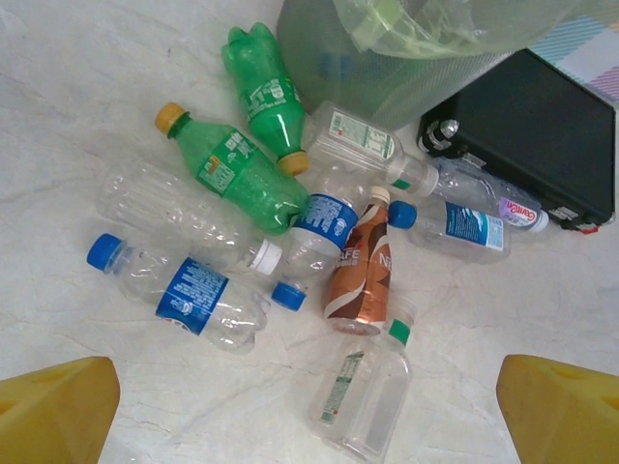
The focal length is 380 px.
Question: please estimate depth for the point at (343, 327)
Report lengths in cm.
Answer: ~37.5 centimeters.

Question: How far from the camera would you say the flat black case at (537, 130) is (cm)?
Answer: ~50.4 centimeters.

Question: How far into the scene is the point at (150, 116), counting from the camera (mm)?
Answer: ~386 millimeters.

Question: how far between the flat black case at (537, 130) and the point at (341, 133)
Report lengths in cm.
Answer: ~29.6 centimeters.

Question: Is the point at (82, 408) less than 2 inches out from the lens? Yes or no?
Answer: No.

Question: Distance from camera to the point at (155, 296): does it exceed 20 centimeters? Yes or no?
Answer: Yes.

